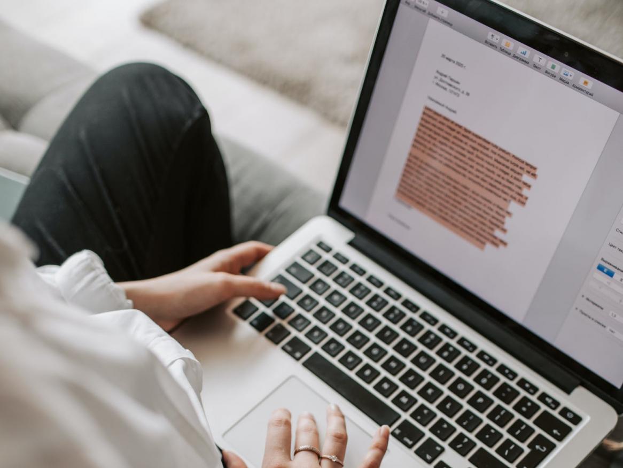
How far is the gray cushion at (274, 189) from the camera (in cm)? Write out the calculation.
Edge pixels: (234, 141), (234, 242)
True size: about 15.1 cm
Apparent size = 242 - 141 = 101 px
Focal length: about 680 px
Depth = focal length * true size / apparent size = 680 * 15.1 / 101 = 101.7 cm
